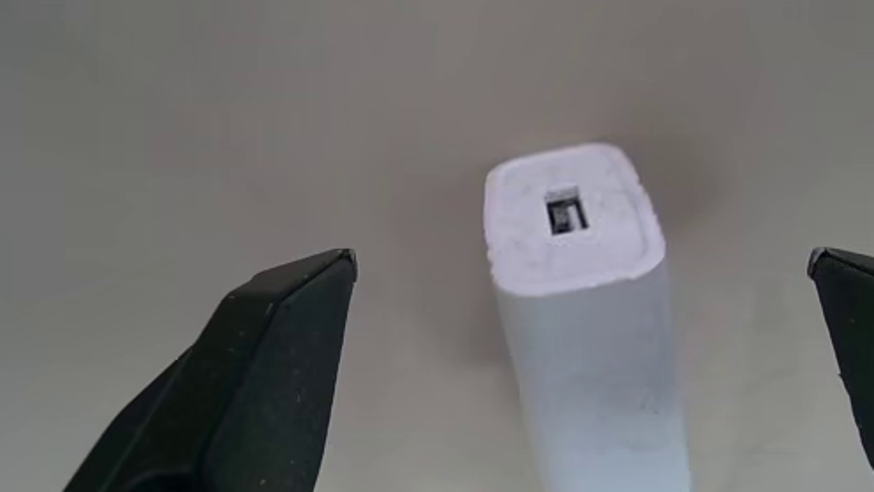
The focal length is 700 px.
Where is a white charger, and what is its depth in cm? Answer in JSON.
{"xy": [585, 334], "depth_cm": 9.5}
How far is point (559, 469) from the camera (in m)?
0.108
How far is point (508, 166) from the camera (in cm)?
11.2
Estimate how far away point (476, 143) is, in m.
0.115
